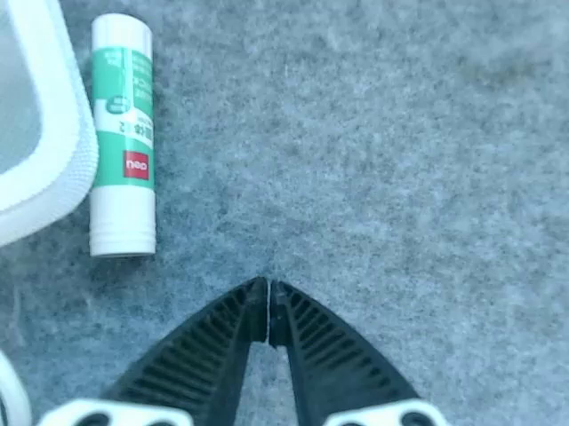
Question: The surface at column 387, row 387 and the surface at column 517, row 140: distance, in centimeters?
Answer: 10.2 cm.

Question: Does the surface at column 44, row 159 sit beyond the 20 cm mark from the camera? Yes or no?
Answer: No.

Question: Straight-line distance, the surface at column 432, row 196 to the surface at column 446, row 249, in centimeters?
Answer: 1.9 cm.

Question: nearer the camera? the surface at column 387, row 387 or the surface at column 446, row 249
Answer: The surface at column 387, row 387.

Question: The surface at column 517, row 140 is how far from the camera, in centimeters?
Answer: 14.0 cm.

